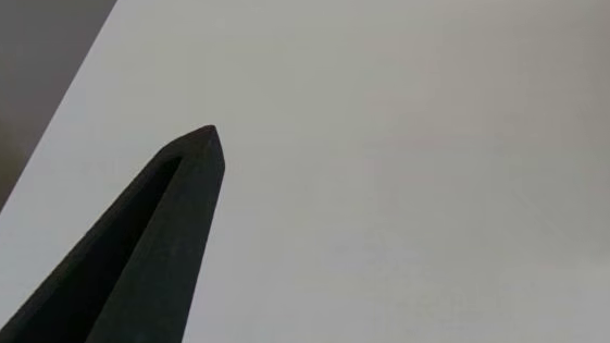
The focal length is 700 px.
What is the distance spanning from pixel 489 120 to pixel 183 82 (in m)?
0.194

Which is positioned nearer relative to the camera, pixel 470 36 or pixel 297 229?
pixel 297 229

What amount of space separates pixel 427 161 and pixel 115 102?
199 millimetres

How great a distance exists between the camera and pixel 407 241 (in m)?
0.342

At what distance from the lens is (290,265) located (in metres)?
0.347

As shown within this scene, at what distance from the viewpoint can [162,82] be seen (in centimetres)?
46.4

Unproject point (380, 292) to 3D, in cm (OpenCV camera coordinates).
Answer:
(3.5, 5.6, 32.5)

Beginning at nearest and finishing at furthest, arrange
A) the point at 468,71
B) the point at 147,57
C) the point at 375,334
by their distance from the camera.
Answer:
the point at 375,334, the point at 468,71, the point at 147,57

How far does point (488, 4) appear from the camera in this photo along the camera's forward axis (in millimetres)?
464

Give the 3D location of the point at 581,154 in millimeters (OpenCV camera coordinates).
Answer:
(148, -9, 358)

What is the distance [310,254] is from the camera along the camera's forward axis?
0.349 m

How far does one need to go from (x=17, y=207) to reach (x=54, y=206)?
0.065 ft

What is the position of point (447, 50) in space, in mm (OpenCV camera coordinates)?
(91, -77, 438)

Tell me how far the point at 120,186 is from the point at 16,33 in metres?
0.690

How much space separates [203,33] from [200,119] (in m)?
0.087

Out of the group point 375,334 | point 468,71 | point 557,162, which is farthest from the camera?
point 468,71

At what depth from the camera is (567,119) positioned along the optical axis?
378mm

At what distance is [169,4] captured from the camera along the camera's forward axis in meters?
0.524

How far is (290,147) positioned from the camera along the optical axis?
403 mm

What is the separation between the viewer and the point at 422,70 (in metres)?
0.428

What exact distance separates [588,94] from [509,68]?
0.171 ft

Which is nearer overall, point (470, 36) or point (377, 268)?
point (377, 268)

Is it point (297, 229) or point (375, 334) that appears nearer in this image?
point (375, 334)
